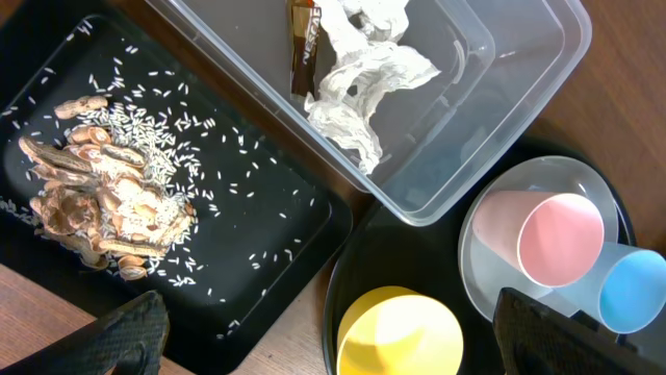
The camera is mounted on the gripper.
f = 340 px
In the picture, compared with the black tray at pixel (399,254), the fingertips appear lower.
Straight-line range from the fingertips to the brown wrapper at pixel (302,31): 0.218 m.
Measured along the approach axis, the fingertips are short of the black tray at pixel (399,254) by 0.203 m.
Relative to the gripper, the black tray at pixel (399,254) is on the right.
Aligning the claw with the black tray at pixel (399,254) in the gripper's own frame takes 0.064 m right and 0.135 m down.
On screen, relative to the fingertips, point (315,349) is lower.
